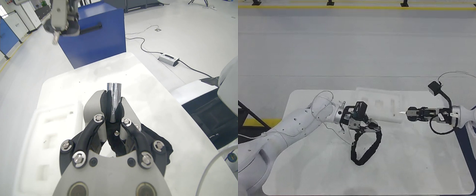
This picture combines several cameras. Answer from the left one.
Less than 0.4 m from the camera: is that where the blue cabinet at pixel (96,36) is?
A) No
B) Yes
A
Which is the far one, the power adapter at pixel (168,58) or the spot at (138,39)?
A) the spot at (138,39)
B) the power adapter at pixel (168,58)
A
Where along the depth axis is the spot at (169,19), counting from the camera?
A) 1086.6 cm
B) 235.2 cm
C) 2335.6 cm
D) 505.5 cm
B
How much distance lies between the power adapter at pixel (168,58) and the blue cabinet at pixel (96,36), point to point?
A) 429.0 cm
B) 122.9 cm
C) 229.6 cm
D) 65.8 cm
B
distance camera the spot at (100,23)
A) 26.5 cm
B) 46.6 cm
B
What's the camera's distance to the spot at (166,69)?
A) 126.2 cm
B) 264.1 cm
A
